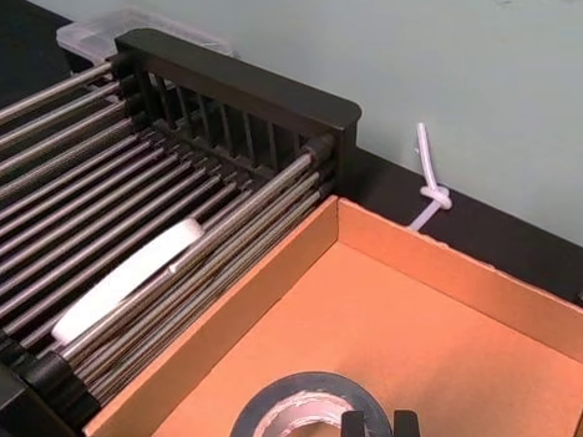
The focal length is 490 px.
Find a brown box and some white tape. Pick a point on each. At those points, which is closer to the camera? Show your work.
Brown box: pixel (512, 375), depth: about 28.4 cm
White tape: pixel (163, 249), depth: about 23.3 cm
Compare the depths: 23.3 < 28.4
Closer to the camera: white tape
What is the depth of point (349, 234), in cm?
34.0
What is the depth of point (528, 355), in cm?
29.4
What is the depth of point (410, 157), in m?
0.413
